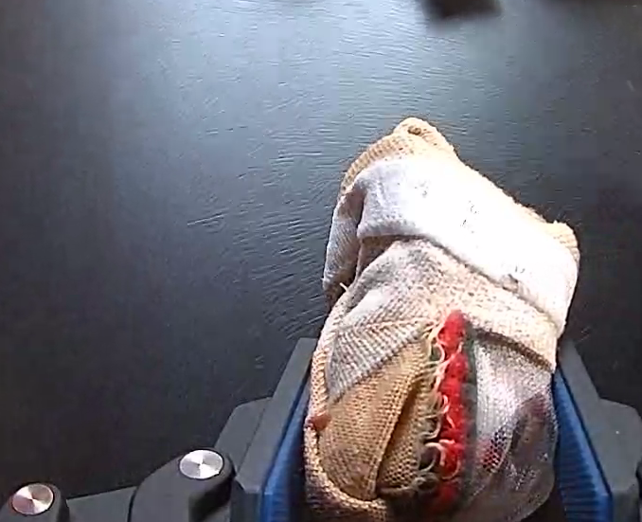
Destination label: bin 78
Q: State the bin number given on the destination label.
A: The destination label gives bin 78.
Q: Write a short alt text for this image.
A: Gripper jaws around a bundle of beige and white knitted fabric over a black surface.
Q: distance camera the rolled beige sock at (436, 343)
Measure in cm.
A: Somewhere near 9 centimeters.
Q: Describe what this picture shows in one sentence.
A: A folded bundle of beige and white knitted fabric with a red and dark green stripe sits between the blue-lined jaws of a gripper, above a dark surface.
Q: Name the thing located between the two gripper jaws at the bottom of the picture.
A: A folded beige and white knitted cloth item
